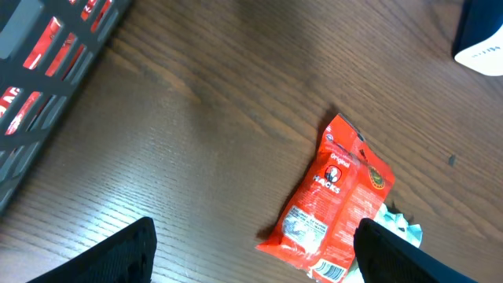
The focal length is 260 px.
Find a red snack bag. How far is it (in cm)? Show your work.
Location: (344, 188)
Edge pixels: (297, 267), (367, 146)
Apparent span = sqrt((367 - 297)**2 + (267 - 146)**2) = 140 px
Actual span ~ 15.5 cm
Depth = focal length * actual span / apparent span = 260 * 15.5 / 140 = 28.8 cm
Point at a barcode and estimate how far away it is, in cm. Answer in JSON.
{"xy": [327, 270], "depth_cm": 26.9}
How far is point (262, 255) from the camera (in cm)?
27.8
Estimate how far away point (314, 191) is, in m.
0.257
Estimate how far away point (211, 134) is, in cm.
25.8
